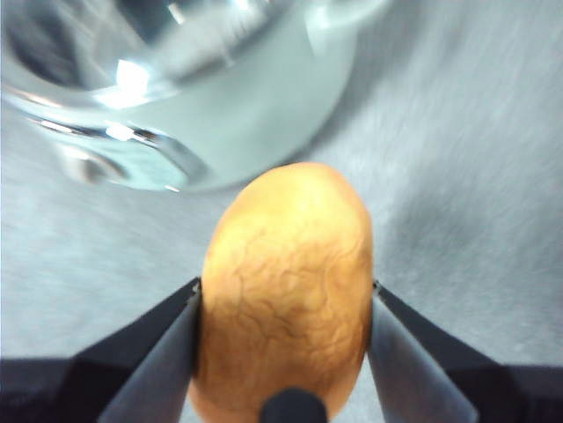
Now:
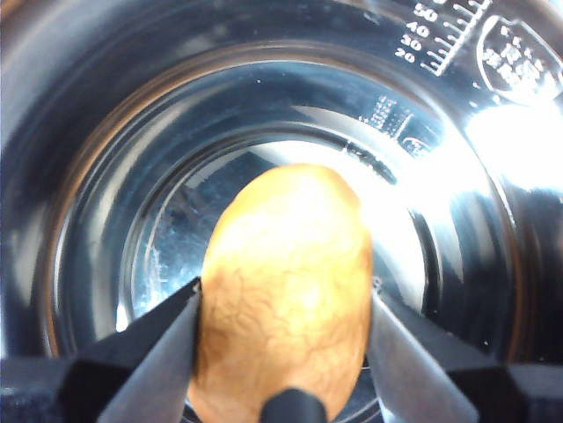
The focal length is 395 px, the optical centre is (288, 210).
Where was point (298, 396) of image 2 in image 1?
moved
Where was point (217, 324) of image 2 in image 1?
moved
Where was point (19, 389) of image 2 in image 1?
on the gripper
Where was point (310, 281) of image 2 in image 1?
moved
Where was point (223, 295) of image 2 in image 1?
moved
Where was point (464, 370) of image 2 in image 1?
on the gripper
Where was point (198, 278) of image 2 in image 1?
on the gripper
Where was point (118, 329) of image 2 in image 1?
on the gripper
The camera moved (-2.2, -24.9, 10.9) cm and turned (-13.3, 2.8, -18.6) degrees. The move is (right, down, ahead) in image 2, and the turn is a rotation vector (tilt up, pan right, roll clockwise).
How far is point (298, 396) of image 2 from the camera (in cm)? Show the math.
In image 1: it moved, so can't triangulate
Depth by eye ~ 9.6 cm
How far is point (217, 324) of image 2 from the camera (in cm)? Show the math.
In image 1: it moved, so can't triangulate
Depth by eye ~ 10.7 cm
